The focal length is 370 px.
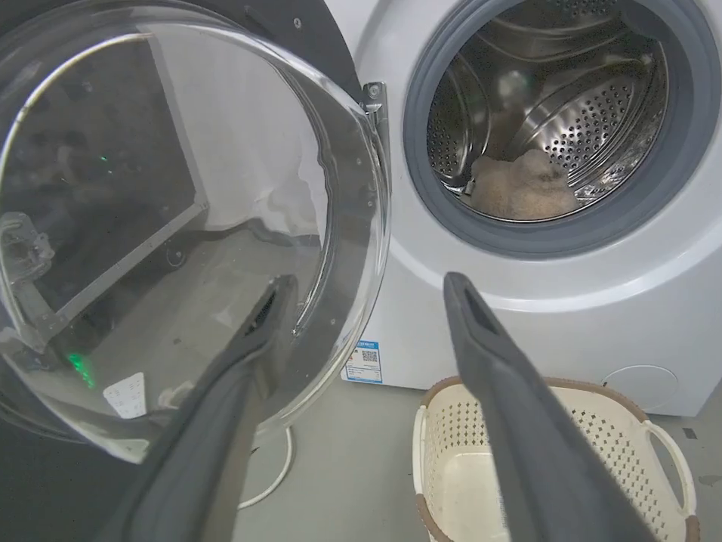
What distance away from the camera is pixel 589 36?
59.9cm

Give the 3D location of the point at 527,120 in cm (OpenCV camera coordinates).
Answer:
(34.6, -31.2, 74.0)

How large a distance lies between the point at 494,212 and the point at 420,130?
0.32 metres

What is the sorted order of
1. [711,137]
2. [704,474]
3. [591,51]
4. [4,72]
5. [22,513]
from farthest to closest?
[591,51]
[704,474]
[711,137]
[22,513]
[4,72]

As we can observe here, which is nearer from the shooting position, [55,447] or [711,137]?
[55,447]

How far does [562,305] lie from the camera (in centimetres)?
51.9

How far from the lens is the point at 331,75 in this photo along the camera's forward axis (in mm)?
337

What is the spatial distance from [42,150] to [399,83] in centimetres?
35.4

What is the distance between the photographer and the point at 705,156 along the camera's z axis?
383 millimetres

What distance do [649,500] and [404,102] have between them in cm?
56.8

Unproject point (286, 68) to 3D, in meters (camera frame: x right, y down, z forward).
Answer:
(-0.048, -0.131, 0.237)

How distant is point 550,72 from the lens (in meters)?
0.68

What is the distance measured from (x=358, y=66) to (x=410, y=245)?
244mm

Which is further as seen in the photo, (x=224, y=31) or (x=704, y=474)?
(x=704, y=474)

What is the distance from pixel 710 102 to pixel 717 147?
55 mm

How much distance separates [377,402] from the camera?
71.1 centimetres

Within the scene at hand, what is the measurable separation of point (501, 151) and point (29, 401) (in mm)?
834

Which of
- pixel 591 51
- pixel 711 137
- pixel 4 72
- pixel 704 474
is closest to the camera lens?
pixel 4 72

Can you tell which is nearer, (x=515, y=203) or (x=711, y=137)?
(x=711, y=137)

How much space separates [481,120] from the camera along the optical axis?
76.5 centimetres

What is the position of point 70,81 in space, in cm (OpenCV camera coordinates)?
(-14.6, -9.5, 18.2)

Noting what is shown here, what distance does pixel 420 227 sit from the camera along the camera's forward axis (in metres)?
0.52

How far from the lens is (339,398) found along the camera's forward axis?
0.73 meters
